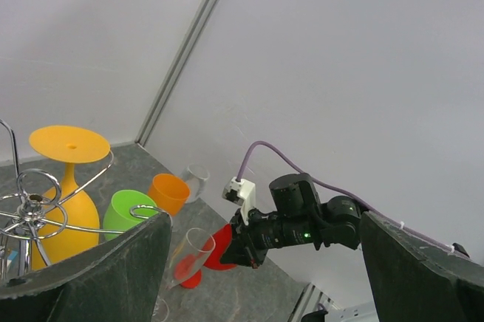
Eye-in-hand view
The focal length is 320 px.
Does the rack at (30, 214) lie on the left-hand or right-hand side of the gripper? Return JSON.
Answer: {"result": "left"}
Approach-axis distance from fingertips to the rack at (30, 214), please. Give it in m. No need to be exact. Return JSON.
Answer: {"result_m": 0.06}
